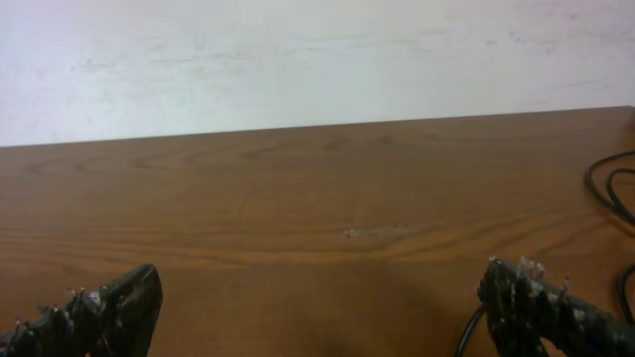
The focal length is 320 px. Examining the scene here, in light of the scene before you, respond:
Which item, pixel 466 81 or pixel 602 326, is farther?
pixel 466 81

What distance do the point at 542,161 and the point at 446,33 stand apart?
25.4cm

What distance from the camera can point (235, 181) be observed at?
0.468 m

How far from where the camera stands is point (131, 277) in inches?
3.12

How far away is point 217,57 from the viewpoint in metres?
0.559

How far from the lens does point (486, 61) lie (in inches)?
21.92

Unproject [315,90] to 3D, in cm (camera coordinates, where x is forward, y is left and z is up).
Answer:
(58.7, -0.1, 15.7)

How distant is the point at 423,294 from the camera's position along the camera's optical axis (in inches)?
11.17

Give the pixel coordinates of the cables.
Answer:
[470,330]

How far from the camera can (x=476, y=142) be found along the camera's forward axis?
0.515 m

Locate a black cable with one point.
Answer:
[612, 203]

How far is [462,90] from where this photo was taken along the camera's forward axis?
58.2 centimetres

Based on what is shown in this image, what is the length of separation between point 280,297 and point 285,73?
1.329 feet

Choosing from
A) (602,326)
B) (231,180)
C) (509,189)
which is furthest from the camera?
(231,180)

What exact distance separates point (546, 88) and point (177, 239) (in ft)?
2.155

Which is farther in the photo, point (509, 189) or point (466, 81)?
point (466, 81)

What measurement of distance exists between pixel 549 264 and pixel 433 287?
0.115 meters

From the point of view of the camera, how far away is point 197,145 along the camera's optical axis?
0.586 meters

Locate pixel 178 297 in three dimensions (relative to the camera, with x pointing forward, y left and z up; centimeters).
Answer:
(30.0, 12.8, -11.3)
